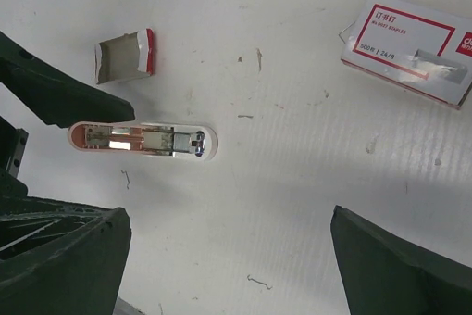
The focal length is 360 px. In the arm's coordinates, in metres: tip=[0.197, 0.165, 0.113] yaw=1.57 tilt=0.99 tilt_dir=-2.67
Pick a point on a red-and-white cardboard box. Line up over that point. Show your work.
Red-and-white cardboard box: pixel (433, 52)
Going straight down, the gripper lands at: (321, 196)
Gap right in the picture ≈ 0.064 m
Gap up in the picture ≈ 0.078 m
Picture right, in the arm's axes = (cos(yaw), sin(yaw)) = (cos(1.57), sin(1.57)) = (0.001, 1.000)
Picture up, in the arm's axes = (-sin(yaw), cos(yaw)) = (-1.000, 0.001)
Move = gap right · picture right + gap up · picture up = 0.064 · (0.001, 1.000) + 0.078 · (-1.000, 0.001) = (-0.078, 0.064) m
New position = tip + move = (0.197, 0.165) + (-0.078, 0.064) = (0.119, 0.229) m
Length of the move = √((-0.078)² + 0.064²) = 0.101 m
Lined up before moving (within 0.02 m)? 0.101 ≥ 0.02, so no
